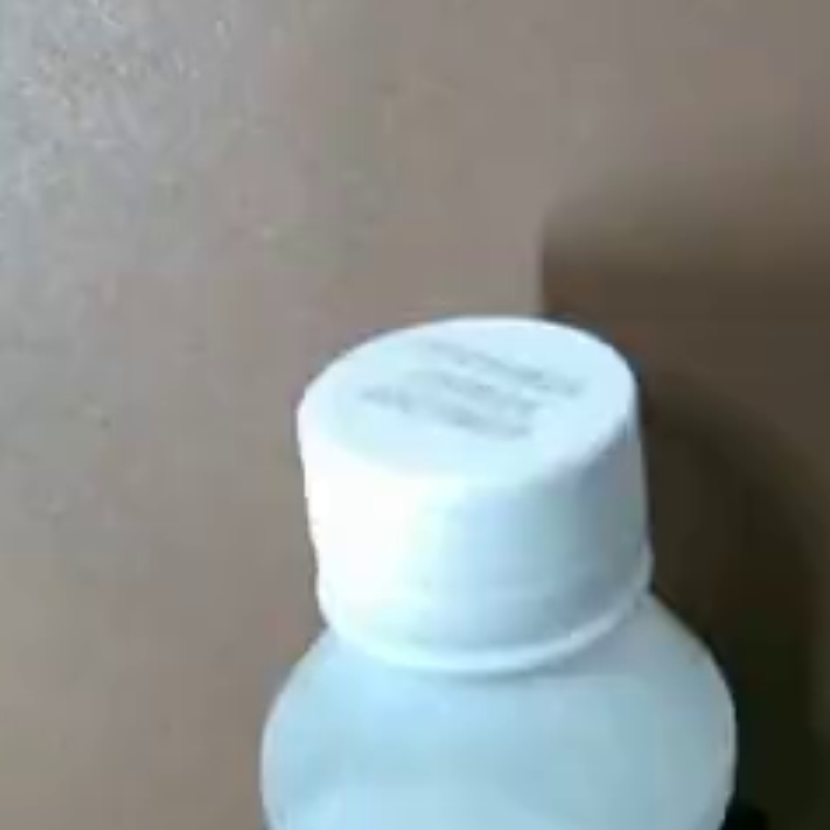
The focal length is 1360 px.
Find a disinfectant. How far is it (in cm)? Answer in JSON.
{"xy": [502, 744], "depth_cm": 11.2}
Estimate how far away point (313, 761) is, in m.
0.116
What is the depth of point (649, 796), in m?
0.114
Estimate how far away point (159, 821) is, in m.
0.182
